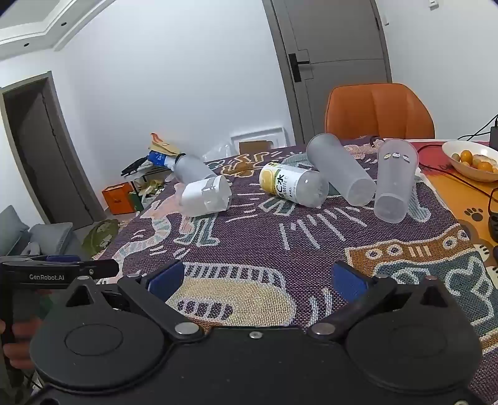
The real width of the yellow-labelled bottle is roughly 5.9 centimeters.
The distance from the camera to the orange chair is 79.5 centimeters.
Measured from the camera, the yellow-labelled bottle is 37.8 centimeters away.
